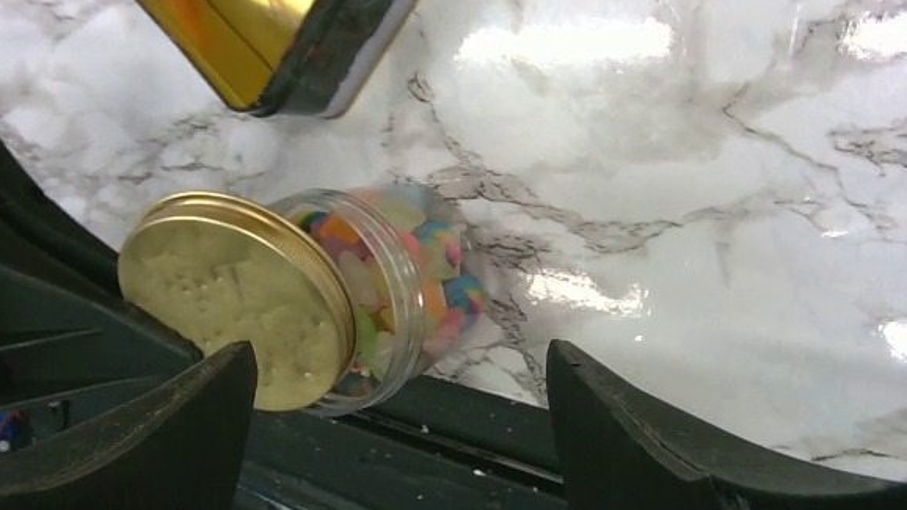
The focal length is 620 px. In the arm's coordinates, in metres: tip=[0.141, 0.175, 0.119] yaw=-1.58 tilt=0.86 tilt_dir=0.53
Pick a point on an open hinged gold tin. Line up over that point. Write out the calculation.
Open hinged gold tin: at (374, 18)
Spot straight below the gripper: (551, 287)
Offset right in the image ~ -0.066 m
Offset up in the image ~ 0.105 m
Image right, in the arm's axes = (cos(yaw), sin(yaw)) = (cos(-1.58), sin(-1.58)) = (-0.009, -1.000)
Image up, in the arm's axes = (-sin(yaw), cos(yaw)) = (1.000, -0.009)
Move = offset right * image right + offset up * image up = -0.066 * (-0.009, -1.000) + 0.105 * (1.000, -0.009) = (0.106, 0.065) m
New position = tip + move = (0.141, 0.175) + (0.106, 0.065) = (0.247, 0.240) m
Distance to move = sqrt(0.106**2 + 0.065**2) = 0.124 m
Lined up to begin with (within 0.02 m)? 0.124 >= 0.02, so no
